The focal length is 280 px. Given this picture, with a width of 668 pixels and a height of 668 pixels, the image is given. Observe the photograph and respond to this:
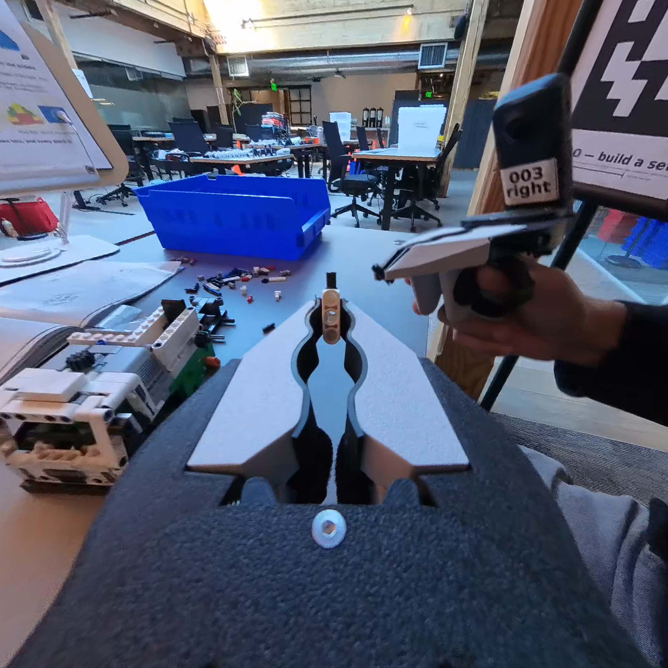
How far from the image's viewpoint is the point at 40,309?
0.319 meters

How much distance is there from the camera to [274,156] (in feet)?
10.712

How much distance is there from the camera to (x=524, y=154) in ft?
0.681

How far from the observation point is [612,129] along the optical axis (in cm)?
40.7

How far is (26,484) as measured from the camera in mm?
170

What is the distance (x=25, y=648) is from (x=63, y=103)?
0.669 metres

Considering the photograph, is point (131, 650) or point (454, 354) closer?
point (131, 650)

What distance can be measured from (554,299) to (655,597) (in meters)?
0.242

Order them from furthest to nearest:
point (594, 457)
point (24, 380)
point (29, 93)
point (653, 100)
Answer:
1. point (594, 457)
2. point (29, 93)
3. point (653, 100)
4. point (24, 380)

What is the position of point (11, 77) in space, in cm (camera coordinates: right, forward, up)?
(-44.8, 38.9, 35.6)

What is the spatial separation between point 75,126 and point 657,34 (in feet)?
2.659

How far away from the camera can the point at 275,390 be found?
8.3 cm

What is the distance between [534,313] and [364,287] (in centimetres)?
23.0

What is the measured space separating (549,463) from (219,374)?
42.2cm

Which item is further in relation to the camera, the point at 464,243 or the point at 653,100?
the point at 653,100

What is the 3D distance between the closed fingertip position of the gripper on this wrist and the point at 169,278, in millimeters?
376

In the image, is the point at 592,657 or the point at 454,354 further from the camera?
the point at 454,354

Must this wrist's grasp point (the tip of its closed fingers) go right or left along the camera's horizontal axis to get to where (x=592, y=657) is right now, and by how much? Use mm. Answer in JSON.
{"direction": "right", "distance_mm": 35}

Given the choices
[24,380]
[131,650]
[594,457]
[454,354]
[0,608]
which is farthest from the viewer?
[594,457]

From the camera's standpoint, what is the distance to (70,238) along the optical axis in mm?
555

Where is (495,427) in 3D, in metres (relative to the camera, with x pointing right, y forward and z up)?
(0.042, 0.073, -0.024)

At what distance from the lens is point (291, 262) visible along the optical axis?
48.2cm

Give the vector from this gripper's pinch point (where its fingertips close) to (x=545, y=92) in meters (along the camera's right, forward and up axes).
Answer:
(0.135, 0.026, 0.140)

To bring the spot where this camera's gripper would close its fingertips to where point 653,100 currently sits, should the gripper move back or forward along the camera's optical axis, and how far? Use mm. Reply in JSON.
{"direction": "forward", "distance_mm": 214}

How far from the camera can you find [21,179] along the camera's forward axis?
1.209ft

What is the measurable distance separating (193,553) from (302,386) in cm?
4.6

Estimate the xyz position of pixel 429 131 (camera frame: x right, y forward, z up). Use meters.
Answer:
(1.160, 3.405, 2.462)
